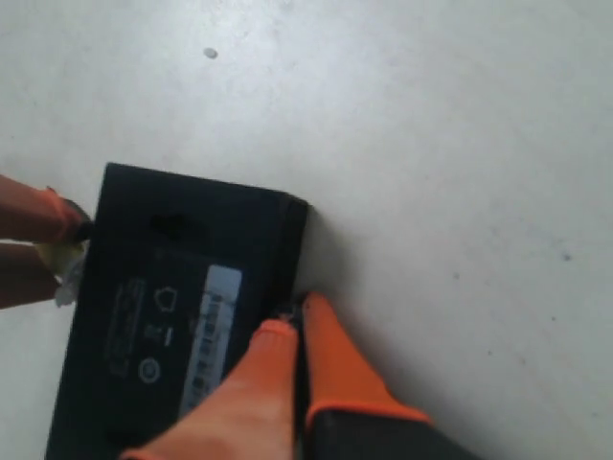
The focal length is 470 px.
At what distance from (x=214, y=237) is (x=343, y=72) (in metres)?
0.06

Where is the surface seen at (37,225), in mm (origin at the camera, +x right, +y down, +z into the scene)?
(-70, 4, 124)

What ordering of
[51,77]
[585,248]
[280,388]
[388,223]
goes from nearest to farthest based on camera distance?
[280,388], [585,248], [388,223], [51,77]

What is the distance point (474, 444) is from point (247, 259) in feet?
0.22

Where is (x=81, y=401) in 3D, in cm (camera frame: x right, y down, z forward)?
(-5.7, 4.9, 12.1)

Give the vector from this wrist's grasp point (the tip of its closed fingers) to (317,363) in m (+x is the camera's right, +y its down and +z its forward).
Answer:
(0.003, -0.004, -0.034)

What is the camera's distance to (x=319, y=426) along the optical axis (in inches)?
2.67

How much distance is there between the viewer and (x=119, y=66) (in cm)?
18.4

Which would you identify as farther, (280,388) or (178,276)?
(178,276)

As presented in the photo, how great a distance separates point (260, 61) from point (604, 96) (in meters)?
0.10

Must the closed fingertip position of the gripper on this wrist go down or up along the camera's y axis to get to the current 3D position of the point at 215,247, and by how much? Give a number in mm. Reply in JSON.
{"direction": "up", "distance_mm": 23}

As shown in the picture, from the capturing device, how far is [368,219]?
12.7cm

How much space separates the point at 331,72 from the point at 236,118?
0.115ft

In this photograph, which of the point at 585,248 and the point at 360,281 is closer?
the point at 585,248

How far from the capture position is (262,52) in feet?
0.50

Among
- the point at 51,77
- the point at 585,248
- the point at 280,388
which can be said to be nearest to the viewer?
the point at 280,388

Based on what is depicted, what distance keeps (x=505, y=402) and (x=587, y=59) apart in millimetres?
79

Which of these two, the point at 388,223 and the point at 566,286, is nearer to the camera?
the point at 566,286

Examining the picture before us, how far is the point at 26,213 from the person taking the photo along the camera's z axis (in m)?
0.12

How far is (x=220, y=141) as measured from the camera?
0.15 m

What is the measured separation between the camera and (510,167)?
11.2cm

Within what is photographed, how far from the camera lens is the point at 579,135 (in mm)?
106

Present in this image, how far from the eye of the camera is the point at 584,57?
10.8 centimetres

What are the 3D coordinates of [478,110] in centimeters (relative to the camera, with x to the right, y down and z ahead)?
(4.3, -2.4, 11.7)

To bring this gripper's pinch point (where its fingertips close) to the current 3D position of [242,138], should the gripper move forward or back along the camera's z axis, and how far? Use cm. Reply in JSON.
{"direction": "forward", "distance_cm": 3.0}

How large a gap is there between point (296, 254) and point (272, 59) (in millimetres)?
64

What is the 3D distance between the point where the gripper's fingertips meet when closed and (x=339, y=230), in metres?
0.03
